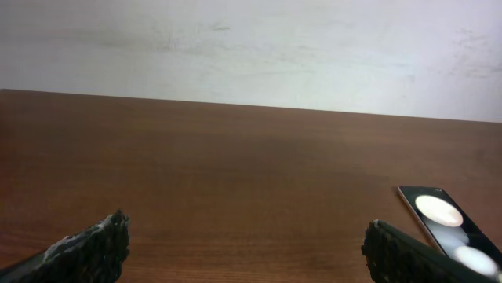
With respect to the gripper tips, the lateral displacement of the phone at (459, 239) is 0.256 metres to the right.
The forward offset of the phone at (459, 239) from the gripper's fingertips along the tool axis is 0.156 metres.
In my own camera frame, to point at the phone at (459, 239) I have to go down.
